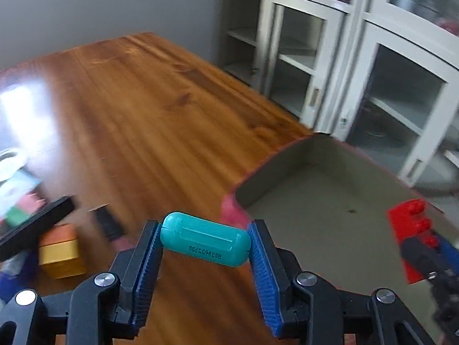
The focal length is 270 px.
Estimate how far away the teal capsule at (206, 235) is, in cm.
11.1
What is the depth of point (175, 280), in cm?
23.0
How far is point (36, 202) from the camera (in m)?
0.244
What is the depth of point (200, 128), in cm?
40.8
